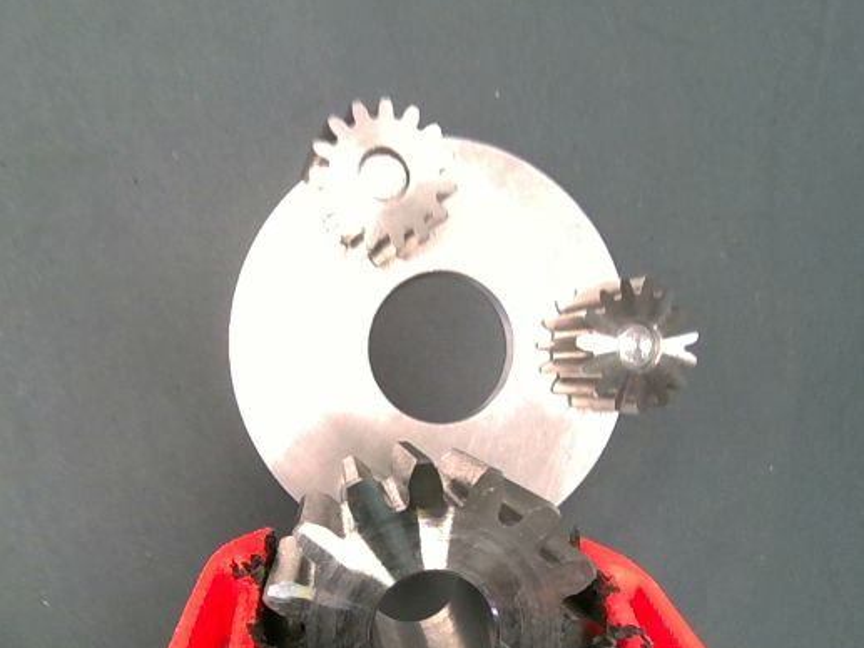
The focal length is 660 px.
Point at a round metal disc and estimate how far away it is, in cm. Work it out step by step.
Pixel: (515, 236)
Edges: (231, 315), (542, 321)
Size in pixels = √((542 - 231)² + (321 - 315)²) = 311 px
Actual size ≈ 10.6 cm
Depth = focal length × actual size / size in pixels = 660 × 10.6 / 311 = 22.5 cm
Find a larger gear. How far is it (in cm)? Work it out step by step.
Pixel: (430, 585)
Edges: (269, 606), (589, 636)
Size in pixels = √((589 - 269)² + (636 - 606)²) = 321 px
Actual size ≈ 4.0 cm
Depth = focal length × actual size / size in pixels = 660 × 4.0 / 321 = 8.2 cm
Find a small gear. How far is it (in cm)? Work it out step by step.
Pixel: (376, 172)
Edges: (327, 215), (440, 135)
Size in pixels = √((440 - 327)² + (215 - 135)²) = 138 px
Actual size ≈ 4.1 cm
Depth = focal length × actual size / size in pixels = 660 × 4.1 / 138 = 19.6 cm
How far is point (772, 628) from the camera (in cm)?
26.4
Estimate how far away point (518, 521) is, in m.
0.082
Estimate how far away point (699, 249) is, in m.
0.245
